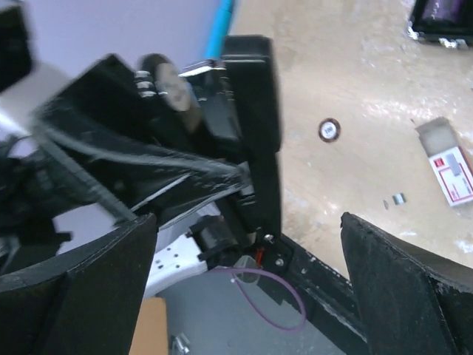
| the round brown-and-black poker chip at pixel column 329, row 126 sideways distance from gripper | 135 millimetres right |
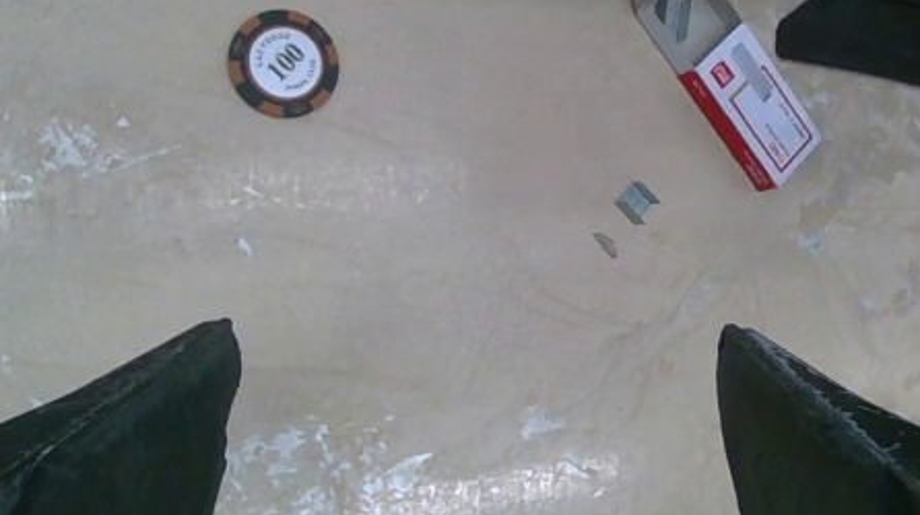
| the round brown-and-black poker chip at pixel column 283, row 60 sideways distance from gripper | 80 millimetres left |
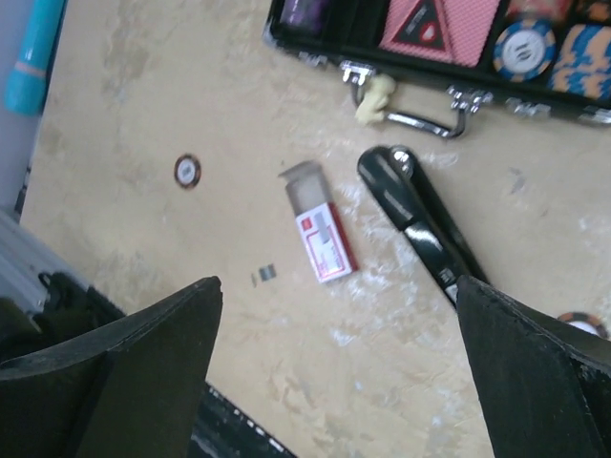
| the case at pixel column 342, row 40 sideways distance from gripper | 5 millimetres right |
